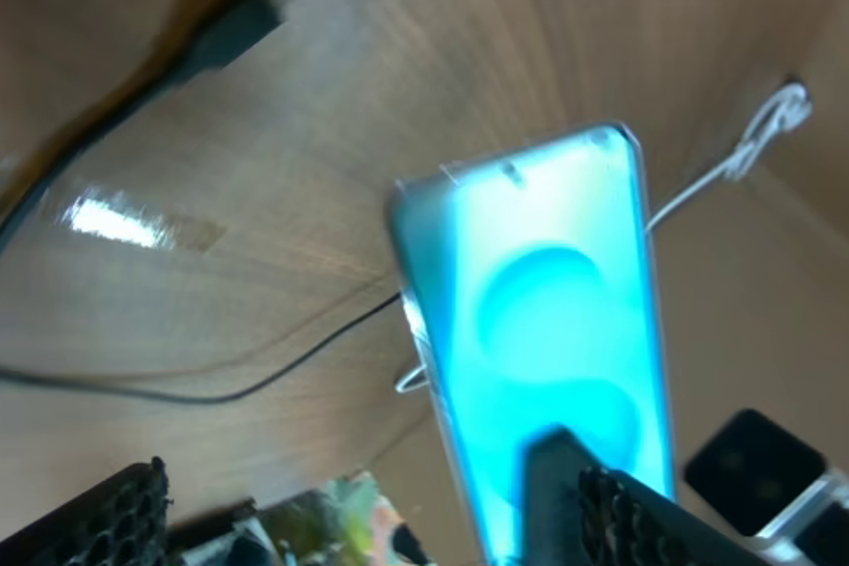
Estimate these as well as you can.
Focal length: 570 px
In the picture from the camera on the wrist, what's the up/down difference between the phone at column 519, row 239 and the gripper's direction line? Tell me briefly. Should be 19 millimeters up.
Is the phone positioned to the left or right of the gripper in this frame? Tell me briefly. Right.
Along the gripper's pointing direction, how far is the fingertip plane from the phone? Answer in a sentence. The phone is 71 millimeters ahead.
